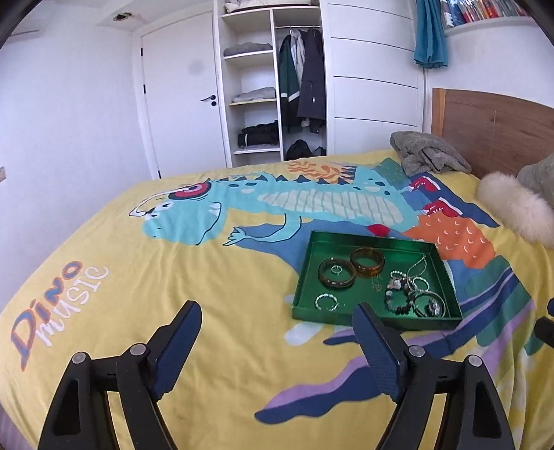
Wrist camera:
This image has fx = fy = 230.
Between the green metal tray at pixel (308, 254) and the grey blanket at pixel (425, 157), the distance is 66 cm.
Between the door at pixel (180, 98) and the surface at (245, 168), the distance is 146 cm.
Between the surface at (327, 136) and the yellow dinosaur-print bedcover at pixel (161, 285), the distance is 142 cm.
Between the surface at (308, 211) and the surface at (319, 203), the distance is 6 cm.
